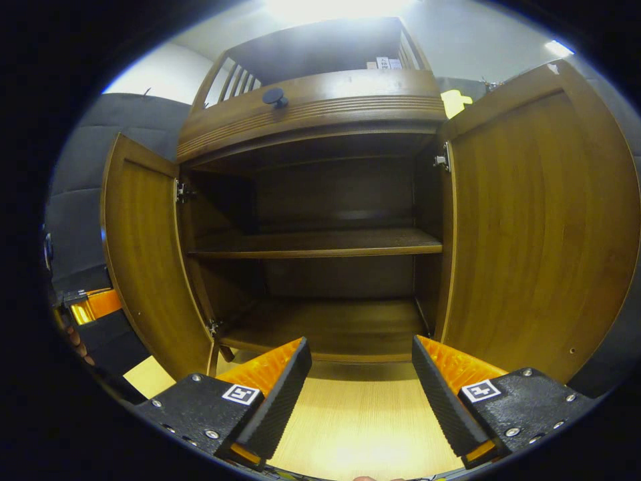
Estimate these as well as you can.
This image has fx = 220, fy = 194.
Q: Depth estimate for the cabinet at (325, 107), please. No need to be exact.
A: 19 cm
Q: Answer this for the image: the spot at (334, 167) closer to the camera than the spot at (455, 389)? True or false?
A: false
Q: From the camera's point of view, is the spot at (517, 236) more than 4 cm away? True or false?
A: true
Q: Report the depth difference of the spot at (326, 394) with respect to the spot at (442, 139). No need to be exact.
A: 9 cm
